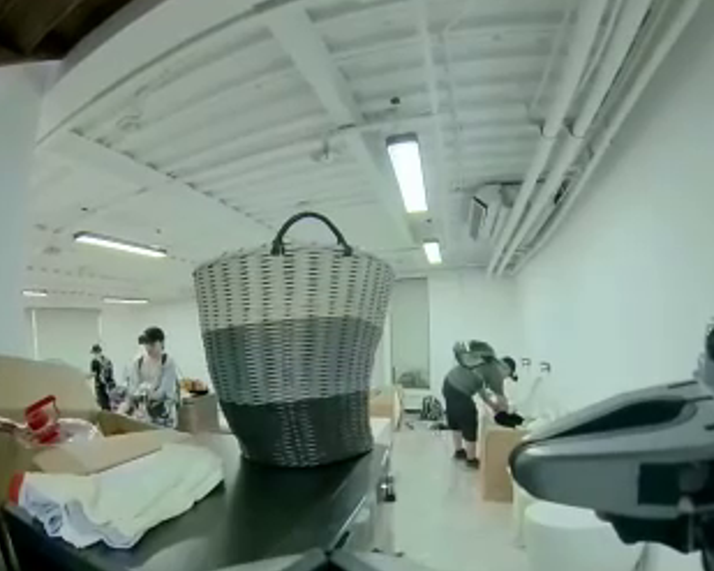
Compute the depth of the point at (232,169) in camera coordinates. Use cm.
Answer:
About 299.3 centimetres.
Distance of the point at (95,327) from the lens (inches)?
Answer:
About 168.9 inches.
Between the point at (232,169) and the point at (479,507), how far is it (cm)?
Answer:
About 352.3 centimetres.
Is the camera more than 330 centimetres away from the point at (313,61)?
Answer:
Nope.
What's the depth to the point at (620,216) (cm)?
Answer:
About 202.8 centimetres.
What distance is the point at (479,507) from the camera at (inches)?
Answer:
About 91.9 inches.
